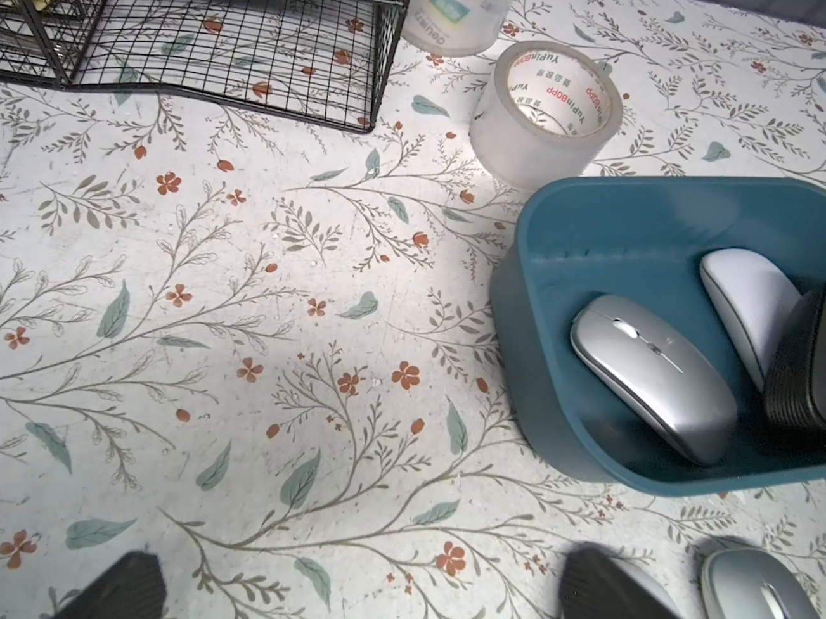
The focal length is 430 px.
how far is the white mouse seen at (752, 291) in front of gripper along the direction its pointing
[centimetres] Approx. 20.4 cm
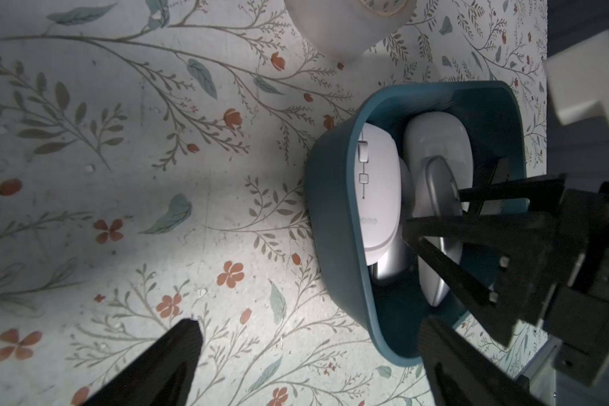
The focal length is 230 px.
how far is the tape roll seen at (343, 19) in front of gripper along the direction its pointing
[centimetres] Approx. 12.4 cm
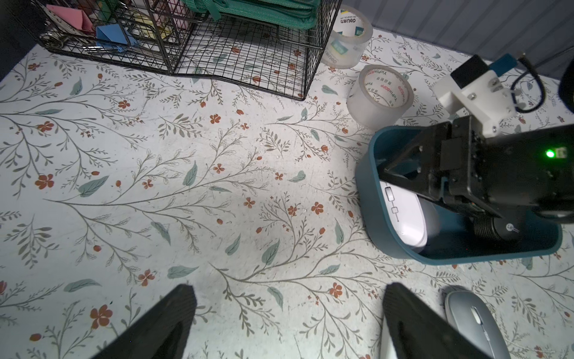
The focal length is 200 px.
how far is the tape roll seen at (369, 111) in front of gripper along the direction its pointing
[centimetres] Approx. 26.8 cm
